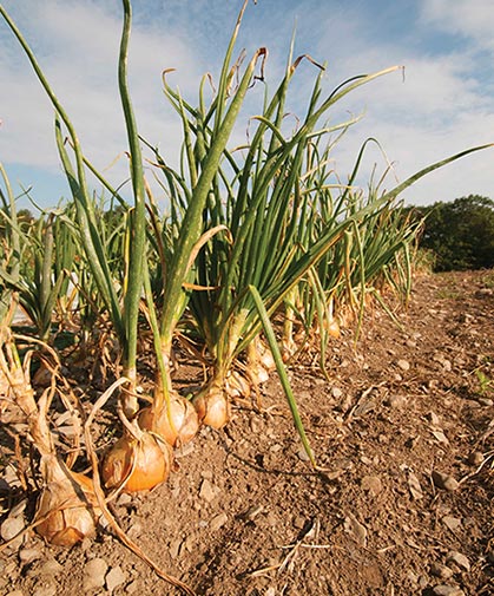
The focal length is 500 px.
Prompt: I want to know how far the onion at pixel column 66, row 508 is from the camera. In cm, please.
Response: 51.5 cm.

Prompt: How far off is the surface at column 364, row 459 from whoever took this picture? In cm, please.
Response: 66.6 cm.

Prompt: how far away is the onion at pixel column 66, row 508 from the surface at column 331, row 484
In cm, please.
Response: 31.4 cm.

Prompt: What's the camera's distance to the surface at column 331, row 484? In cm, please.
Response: 62.4 cm.

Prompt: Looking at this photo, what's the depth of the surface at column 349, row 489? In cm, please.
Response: 61.2 cm.

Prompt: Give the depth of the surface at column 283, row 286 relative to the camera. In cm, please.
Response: 68.7 cm.

